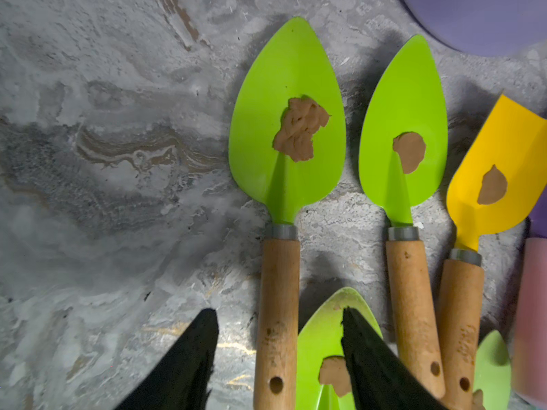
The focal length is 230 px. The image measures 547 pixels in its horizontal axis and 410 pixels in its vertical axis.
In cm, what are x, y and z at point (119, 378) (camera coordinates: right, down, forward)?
(-8.6, 9.1, 13.7)

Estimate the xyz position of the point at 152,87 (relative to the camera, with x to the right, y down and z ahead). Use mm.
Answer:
(-70, -64, 134)

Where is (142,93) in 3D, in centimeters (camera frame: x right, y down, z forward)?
(-7.6, -6.1, 13.3)

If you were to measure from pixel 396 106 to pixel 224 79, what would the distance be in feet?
0.36

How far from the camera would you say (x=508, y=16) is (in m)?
0.12

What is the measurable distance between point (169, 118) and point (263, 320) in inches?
4.70

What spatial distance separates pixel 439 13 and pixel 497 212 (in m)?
0.14

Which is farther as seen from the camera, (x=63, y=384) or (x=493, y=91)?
(x=493, y=91)

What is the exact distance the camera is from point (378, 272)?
0.518 ft

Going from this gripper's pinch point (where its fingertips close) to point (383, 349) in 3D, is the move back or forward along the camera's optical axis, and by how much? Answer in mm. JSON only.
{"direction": "back", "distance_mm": 27}

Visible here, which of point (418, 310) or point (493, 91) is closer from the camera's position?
point (418, 310)

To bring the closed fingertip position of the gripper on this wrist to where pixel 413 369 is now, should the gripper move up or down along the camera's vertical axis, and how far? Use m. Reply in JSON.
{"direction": "down", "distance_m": 0.041}

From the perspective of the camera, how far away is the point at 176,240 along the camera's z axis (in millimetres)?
139

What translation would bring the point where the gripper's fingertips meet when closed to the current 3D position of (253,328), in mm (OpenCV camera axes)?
(-16, 26, 50)

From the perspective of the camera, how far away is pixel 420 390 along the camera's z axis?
58mm

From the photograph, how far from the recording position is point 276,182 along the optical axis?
14.1 cm

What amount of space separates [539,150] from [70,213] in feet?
0.99

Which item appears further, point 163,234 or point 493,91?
point 493,91

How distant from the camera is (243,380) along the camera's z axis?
148 mm

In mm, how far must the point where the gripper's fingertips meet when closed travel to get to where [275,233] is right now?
48

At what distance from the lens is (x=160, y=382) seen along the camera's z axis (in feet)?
0.22

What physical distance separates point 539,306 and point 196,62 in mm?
271

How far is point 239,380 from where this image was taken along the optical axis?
147mm

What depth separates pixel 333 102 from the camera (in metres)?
0.14

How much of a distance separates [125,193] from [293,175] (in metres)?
0.10
